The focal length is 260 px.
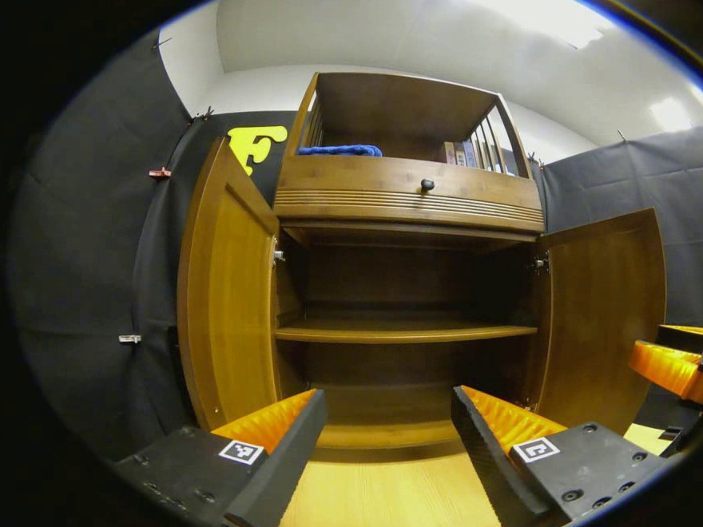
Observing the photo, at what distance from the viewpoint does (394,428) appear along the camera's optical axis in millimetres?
508

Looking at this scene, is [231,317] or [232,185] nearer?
[232,185]

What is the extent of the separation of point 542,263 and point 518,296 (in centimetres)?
13.0

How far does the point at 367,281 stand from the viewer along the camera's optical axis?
82.3cm

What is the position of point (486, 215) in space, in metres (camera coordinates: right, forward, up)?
(0.270, 0.457, 0.113)

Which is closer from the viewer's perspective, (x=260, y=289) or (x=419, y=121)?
(x=260, y=289)

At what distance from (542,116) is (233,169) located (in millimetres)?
2763

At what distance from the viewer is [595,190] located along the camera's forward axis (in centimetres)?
79.8

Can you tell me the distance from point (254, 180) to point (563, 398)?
48.53 inches

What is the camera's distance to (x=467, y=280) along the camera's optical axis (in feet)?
2.654

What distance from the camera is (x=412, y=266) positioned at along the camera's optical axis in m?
0.834

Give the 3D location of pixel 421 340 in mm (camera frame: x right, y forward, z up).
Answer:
(121, 421, -155)

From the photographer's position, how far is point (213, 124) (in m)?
0.941

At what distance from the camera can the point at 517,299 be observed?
53.3 cm

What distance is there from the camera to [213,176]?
180 mm

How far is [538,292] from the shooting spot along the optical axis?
1.472 feet

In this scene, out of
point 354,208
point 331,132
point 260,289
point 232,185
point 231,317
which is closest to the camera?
point 232,185

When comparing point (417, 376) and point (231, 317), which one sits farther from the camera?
point (417, 376)

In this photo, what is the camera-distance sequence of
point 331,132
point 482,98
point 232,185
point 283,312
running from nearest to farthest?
point 232,185 < point 283,312 < point 482,98 < point 331,132

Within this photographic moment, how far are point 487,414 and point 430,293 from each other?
76.2 cm

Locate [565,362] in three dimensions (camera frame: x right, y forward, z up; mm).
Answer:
(407, 330, -217)

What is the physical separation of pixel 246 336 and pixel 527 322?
0.570 m

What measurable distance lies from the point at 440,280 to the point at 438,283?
0.042ft
